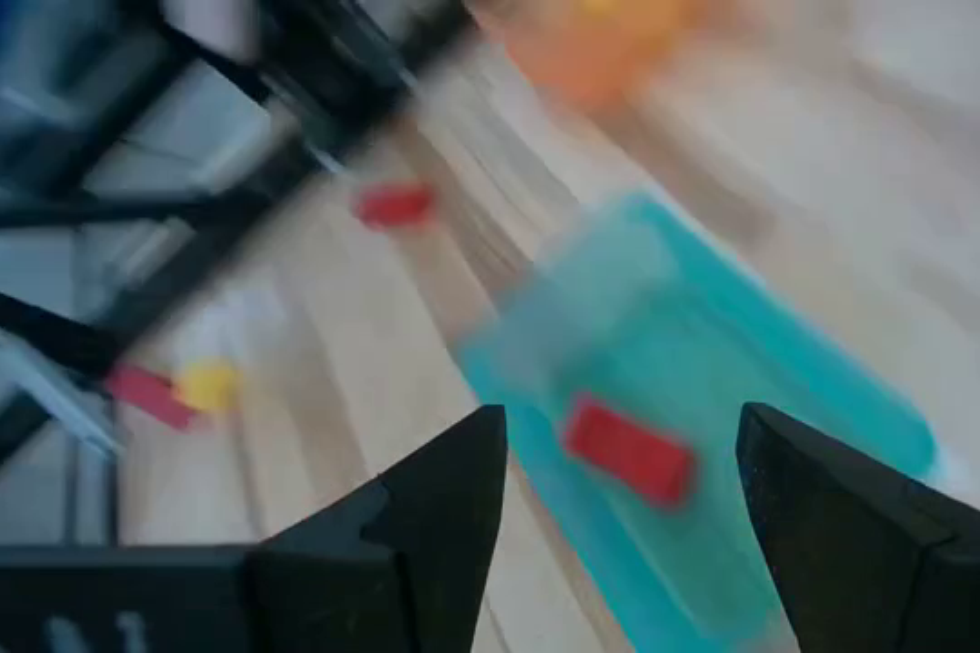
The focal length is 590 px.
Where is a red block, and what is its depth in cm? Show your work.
Location: (641, 456)
Edge pixels: (569, 423), (690, 485)
Size in the image = √((690 − 569)² + (485 − 423)²) = 136 px
Actual size ≈ 6.6 cm
Distance = focal length × actual size ÷ size in the image = 590 × 6.6 ÷ 136 = 28.6 cm
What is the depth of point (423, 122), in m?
0.524
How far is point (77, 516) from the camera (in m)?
0.515
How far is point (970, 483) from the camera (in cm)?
23.4
